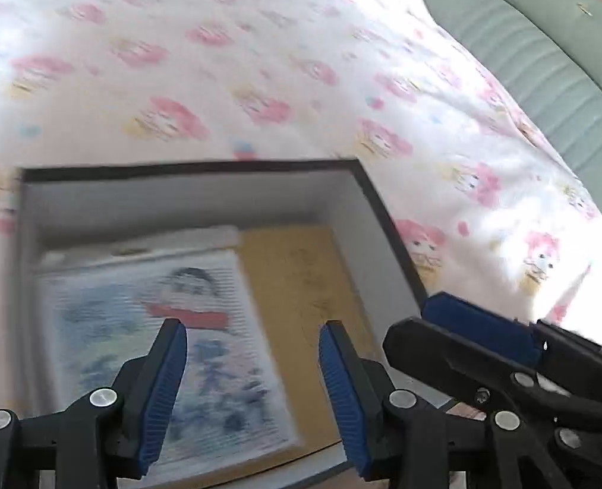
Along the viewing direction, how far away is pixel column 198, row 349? approx. 24.8 cm
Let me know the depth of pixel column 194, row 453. approx. 21.1 cm
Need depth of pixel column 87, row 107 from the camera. approx. 34.8 cm
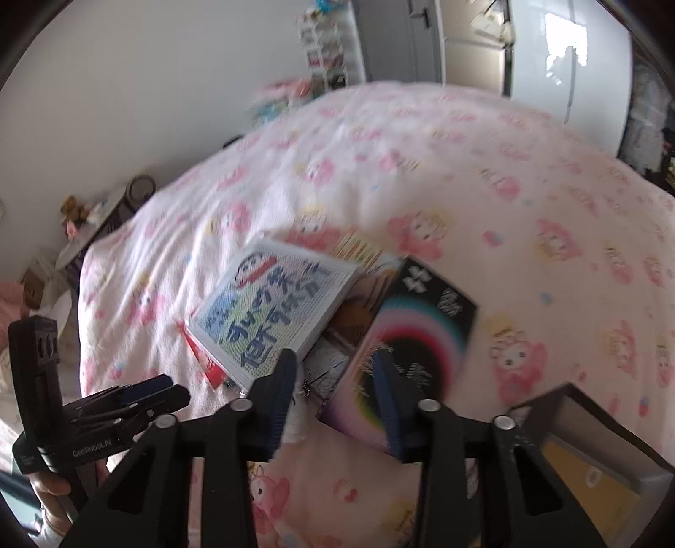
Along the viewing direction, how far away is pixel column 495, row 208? approx. 32.1 cm
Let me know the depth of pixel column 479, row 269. approx. 27.8 cm
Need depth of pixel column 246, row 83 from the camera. approx. 132.1 cm
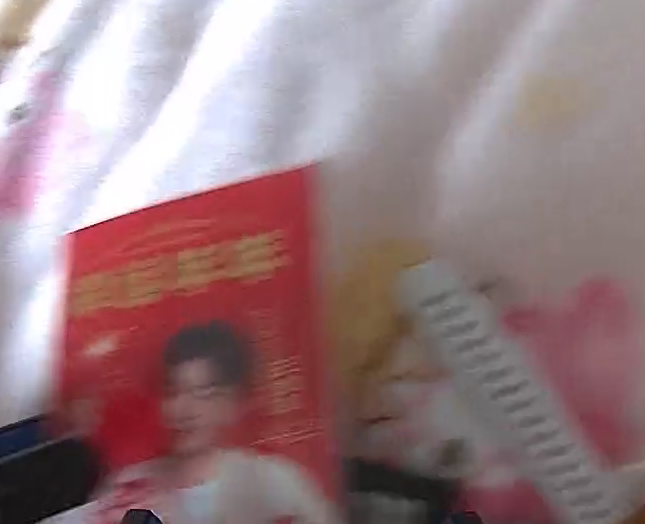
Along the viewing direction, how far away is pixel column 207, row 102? approx. 21.1 cm
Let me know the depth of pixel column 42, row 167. approx. 22.3 cm
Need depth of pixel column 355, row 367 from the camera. approx. 16.9 cm
